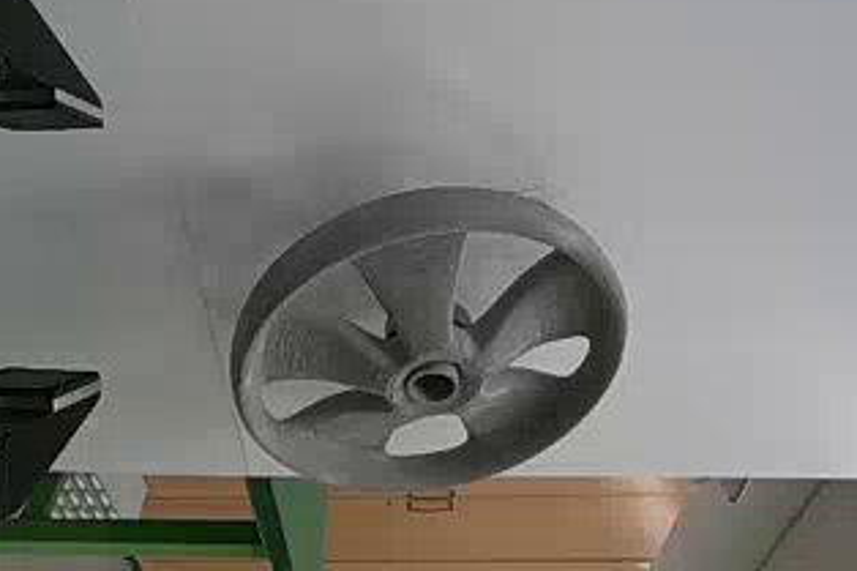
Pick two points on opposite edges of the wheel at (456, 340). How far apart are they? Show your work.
True size ≈ 26.8 cm
Edges: (233, 340), (623, 340)
Size in pixels = 623 - 233 = 390 px
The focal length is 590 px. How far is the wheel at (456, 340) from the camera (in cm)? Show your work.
Depth = focal length · true size / size in pixels = 590 · 26.8 / 390 = 40.5 cm
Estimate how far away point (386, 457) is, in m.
0.52
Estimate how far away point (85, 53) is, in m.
0.41
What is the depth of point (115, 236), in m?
0.50
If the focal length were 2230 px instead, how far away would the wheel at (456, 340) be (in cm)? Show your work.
Depth = focal length · true size / size in pixels = 2230 · 26.8 / 390 = 153.2 cm
